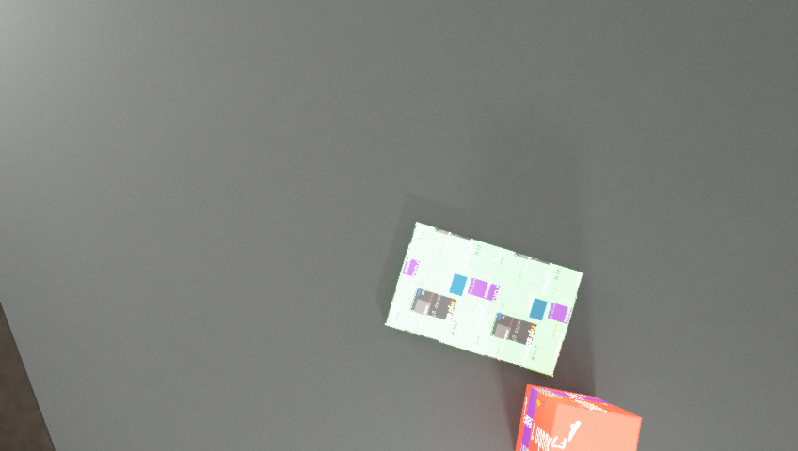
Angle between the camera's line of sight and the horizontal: 86°
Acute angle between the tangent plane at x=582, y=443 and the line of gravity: 90°
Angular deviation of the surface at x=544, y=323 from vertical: 90°
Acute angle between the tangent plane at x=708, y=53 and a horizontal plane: 0°
